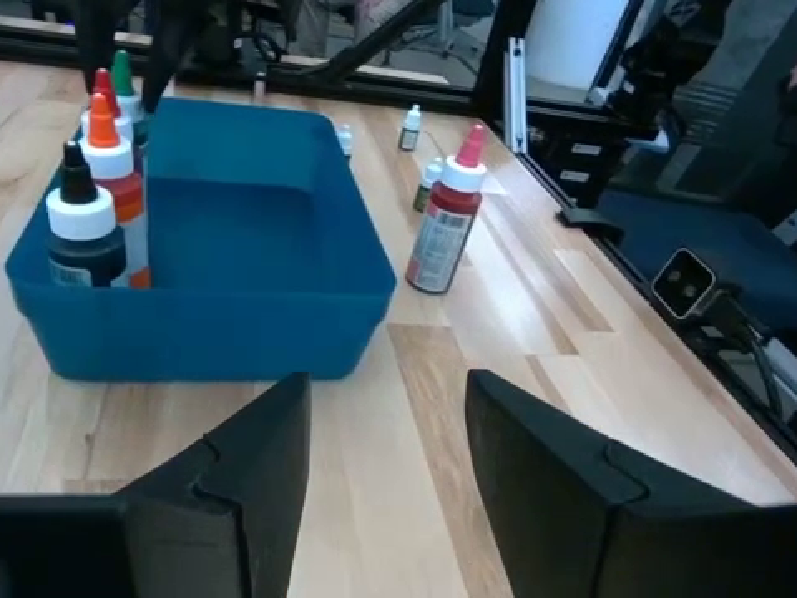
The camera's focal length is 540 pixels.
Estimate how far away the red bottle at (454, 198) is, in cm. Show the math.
Real span: about 12.1 cm
Opposite edges: (424, 291), (479, 126)
Apparent span = sqrt((479 - 424)^2 + (291 - 126)^2) = 174 px
Depth = focal length * real span / apparent span = 540 * 12.1 / 174 = 37.6 cm
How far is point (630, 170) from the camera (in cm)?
156.0
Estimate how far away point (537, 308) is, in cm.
41.2
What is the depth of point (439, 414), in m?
0.310
